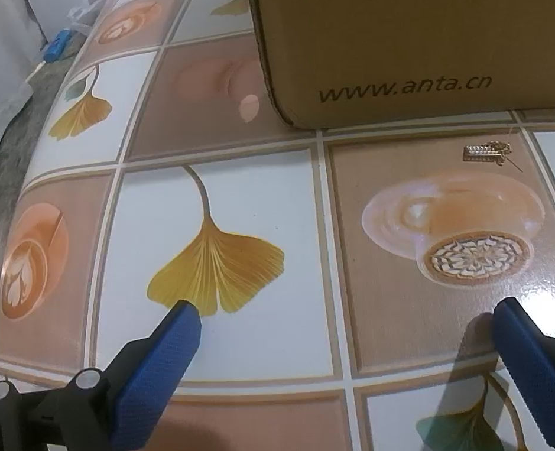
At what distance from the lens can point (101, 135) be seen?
177mm

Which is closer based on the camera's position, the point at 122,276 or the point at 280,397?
the point at 280,397

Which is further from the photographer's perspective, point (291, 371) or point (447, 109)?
point (447, 109)

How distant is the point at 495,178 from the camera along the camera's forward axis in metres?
0.128

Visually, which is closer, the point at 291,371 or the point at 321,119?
the point at 291,371

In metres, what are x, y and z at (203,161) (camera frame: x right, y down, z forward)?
(-0.033, -0.028, 0.156)

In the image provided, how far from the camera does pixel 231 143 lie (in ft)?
0.517

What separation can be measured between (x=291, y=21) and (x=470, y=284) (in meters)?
0.107

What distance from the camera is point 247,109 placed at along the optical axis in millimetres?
167

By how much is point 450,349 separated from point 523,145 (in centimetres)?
10.0

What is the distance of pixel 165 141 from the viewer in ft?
0.543

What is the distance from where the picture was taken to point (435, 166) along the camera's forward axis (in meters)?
0.135

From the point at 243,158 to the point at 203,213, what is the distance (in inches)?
1.17

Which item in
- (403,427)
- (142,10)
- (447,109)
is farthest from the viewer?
(142,10)

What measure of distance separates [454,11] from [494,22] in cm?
1.9

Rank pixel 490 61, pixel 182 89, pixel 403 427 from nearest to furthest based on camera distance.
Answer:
1. pixel 403 427
2. pixel 490 61
3. pixel 182 89

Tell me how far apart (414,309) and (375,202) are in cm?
4.3

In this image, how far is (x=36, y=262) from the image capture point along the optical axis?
144 millimetres

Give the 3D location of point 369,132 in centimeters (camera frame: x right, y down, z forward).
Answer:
(3.9, -4.0, 14.9)

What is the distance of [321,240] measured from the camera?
0.423ft

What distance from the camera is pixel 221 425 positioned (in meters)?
0.103

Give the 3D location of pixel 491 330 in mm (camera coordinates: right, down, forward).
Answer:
(69, 36, 101)

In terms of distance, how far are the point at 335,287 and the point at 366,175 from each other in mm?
48
